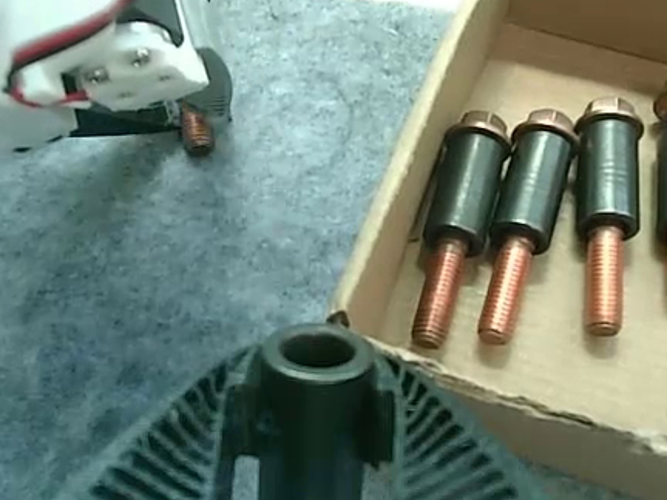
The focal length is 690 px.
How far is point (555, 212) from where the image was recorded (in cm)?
20.0

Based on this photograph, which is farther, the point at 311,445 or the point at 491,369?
the point at 491,369

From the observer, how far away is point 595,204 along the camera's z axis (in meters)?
0.197

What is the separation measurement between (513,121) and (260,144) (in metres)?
0.084

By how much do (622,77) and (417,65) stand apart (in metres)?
0.071

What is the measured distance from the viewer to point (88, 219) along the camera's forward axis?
21.7 cm

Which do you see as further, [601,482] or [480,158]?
[480,158]

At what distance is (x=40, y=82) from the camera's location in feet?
0.426

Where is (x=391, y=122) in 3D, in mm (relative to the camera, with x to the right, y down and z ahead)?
(19, -43, 232)

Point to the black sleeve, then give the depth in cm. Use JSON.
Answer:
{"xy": [311, 460], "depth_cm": 11.8}

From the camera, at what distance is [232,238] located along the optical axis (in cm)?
21.2

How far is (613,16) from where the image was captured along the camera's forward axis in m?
0.233

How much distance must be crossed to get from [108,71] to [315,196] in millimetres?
89

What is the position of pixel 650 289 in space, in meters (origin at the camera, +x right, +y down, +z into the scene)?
(0.092, 0.011, 0.200)

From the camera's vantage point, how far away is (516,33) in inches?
9.78

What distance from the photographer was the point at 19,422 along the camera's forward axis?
0.614 feet

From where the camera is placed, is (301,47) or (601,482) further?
(301,47)

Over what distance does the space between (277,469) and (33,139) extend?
96 mm
